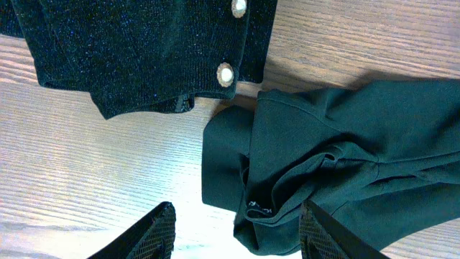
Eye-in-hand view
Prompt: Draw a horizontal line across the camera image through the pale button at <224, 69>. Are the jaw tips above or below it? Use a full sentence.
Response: The jaw tips appear below the pale button at <224, 69> in the camera image.

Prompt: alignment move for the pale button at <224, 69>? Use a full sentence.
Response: To face the pale button at <224, 69> head-on, the hand should translate 0.7 cm left and 2.5 cm up.

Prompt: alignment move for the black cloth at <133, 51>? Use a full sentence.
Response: To face the black cloth at <133, 51> head-on, the hand should translate 10.5 cm left and 3.8 cm up.

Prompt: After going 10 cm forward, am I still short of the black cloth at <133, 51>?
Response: yep

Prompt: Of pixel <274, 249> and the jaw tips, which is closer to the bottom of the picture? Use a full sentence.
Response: Pixel <274, 249> is closer to the bottom edge than the jaw tips.

